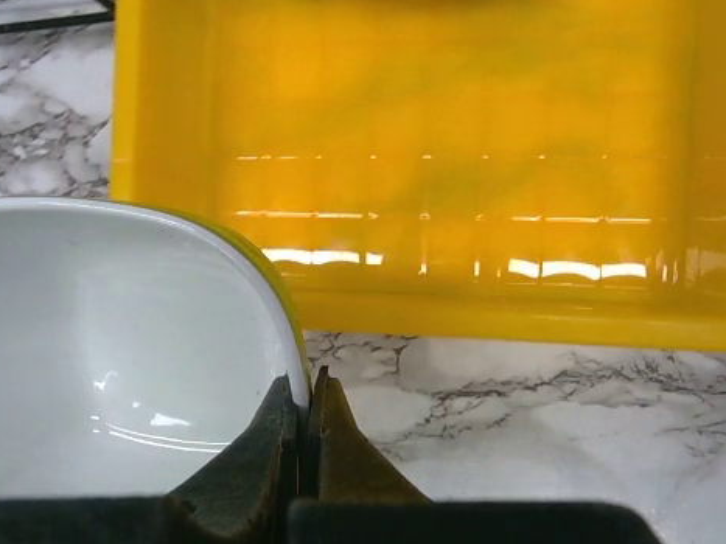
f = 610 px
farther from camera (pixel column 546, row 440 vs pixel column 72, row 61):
pixel column 72, row 61
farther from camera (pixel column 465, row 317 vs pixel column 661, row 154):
pixel column 661, row 154
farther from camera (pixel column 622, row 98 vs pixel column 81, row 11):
pixel column 81, row 11
